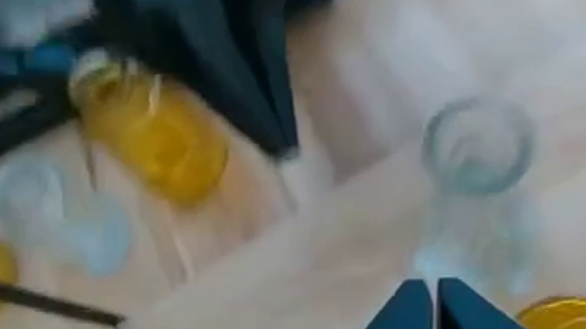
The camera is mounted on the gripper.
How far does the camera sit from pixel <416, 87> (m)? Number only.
0.397
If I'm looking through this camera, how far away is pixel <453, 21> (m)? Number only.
0.412
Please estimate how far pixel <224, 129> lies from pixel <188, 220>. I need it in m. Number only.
0.072
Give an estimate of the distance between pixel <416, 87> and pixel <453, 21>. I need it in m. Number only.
0.061
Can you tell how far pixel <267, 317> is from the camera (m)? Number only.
0.311
